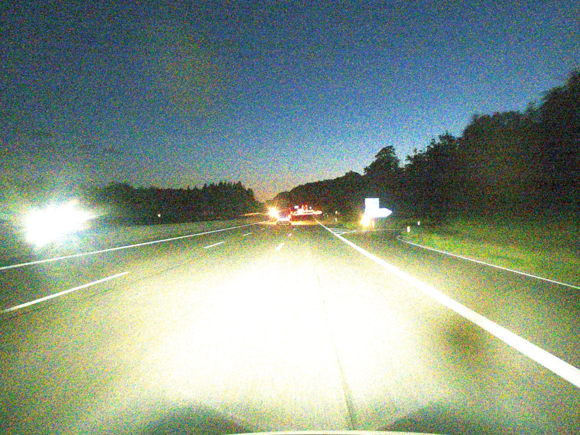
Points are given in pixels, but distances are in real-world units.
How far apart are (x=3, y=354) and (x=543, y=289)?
35.0 ft

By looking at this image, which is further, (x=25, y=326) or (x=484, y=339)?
(x=25, y=326)

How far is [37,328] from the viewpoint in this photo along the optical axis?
7897 millimetres

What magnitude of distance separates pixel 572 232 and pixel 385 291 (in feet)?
52.3

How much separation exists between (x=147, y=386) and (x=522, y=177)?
33.0 metres

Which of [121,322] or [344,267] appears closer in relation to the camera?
[121,322]

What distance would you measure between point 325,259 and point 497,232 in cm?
1652

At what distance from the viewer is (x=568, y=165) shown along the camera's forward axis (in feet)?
100

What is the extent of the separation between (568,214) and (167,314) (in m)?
22.9

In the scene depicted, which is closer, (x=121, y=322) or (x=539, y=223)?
(x=121, y=322)

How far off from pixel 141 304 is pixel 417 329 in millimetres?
4784

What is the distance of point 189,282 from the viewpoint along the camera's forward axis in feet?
43.9

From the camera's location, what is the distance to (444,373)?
225 inches

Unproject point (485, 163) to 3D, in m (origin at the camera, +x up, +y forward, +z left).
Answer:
(4.04, 45.04, -15.26)

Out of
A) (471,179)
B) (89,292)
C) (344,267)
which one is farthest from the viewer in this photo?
(471,179)

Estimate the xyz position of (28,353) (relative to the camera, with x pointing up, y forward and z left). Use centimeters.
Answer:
(-141, 652, 285)

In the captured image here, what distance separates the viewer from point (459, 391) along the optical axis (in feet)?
17.3

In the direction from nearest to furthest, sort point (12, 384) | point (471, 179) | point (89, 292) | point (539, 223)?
point (12, 384) < point (89, 292) < point (539, 223) < point (471, 179)

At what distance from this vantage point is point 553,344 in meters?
7.08

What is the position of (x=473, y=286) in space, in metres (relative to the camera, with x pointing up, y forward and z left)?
(-1.50, 13.31, -4.21)

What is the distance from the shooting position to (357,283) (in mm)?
13554

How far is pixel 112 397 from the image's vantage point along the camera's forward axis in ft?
16.2

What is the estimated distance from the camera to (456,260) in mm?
21152
